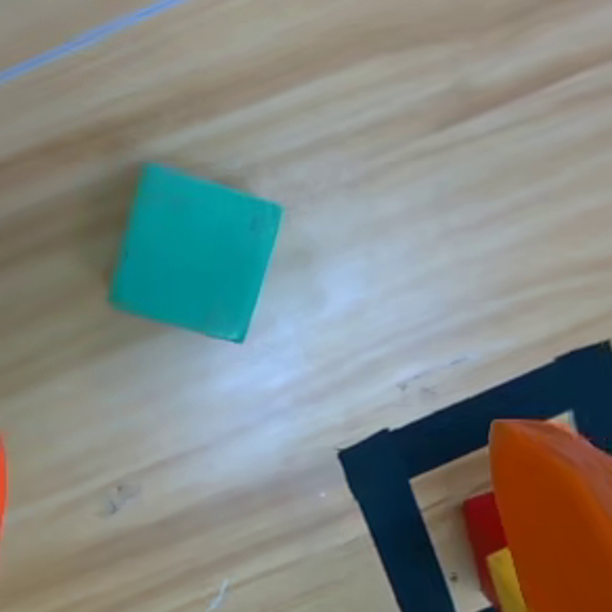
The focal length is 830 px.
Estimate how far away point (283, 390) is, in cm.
28.1
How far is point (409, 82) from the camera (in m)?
0.256
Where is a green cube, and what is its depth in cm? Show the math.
Location: (195, 248)
Endpoints: (122, 232), (264, 276)
Size in pixels = sqrt((264 - 122)**2 + (276 - 232)**2) = 149 px
Physical size ~ 4.1 cm
Distance = focal length * physical size / size in pixels = 830 * 4.1 / 149 = 22.8 cm
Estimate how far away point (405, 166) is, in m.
0.263
